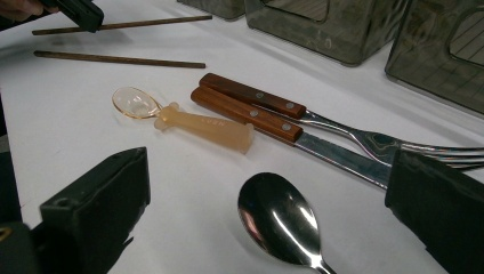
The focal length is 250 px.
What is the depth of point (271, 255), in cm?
11.9
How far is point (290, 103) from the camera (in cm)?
18.1
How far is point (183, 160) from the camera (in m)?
0.174
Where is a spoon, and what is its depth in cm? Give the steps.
Position in the image: (277, 218)
Endpoints: (259, 246), (311, 213)
Apparent span = √((311 − 259)² + (246 − 213)²) = 62 px
Physical span ≈ 3.2 cm
Depth = focal length × physical span / apparent span = 250 × 3.2 / 62 = 12.9 cm
